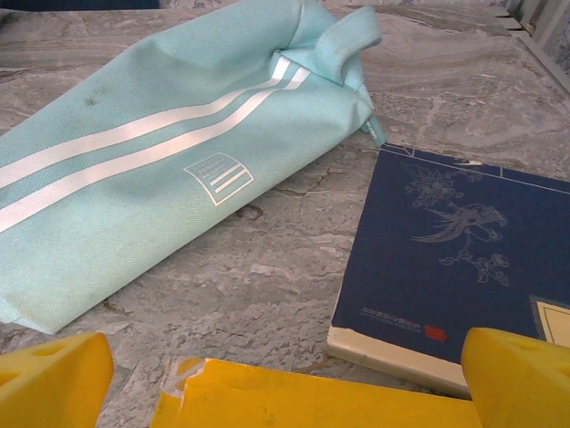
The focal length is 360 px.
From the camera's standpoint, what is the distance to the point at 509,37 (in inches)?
12.57

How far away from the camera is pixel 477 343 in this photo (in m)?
0.088

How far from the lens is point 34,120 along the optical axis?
152 millimetres

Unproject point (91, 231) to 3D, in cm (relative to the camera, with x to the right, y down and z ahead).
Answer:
(-7.9, 0.7, 14.5)

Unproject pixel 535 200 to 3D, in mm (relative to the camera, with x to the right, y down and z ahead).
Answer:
(127, -7, 179)

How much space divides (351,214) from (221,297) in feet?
0.272

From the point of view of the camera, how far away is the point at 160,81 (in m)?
0.181

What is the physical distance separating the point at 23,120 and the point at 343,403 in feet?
0.902

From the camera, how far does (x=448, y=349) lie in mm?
133

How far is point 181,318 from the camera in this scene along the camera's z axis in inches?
6.29

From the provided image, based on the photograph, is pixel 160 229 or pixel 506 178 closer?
pixel 160 229

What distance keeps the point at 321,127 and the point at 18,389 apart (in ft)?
0.543

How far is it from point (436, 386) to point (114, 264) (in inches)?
5.43

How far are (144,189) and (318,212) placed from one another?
91mm

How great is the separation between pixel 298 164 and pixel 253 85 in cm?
5.9

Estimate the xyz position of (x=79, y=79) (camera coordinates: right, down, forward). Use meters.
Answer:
(-0.163, -0.106, 0.279)

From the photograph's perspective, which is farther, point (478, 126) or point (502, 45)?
point (502, 45)

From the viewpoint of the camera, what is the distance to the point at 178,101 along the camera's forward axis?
184mm

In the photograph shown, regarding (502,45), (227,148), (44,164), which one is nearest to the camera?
(44,164)

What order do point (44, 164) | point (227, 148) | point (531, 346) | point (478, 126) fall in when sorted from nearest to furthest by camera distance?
point (531, 346) < point (44, 164) < point (227, 148) < point (478, 126)

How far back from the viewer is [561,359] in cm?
7.2

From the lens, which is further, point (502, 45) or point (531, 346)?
point (502, 45)

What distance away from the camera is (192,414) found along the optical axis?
0.124 m
